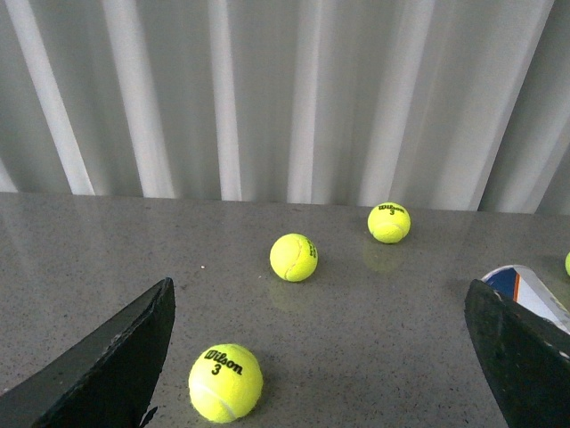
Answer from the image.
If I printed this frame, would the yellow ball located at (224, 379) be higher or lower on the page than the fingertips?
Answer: lower
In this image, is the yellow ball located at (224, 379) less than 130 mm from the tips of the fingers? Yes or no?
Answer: no
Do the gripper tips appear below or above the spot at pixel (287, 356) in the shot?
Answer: above
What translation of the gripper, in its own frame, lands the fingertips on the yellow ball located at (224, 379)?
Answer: 61 mm to the left; 207 mm down; 121 mm forward
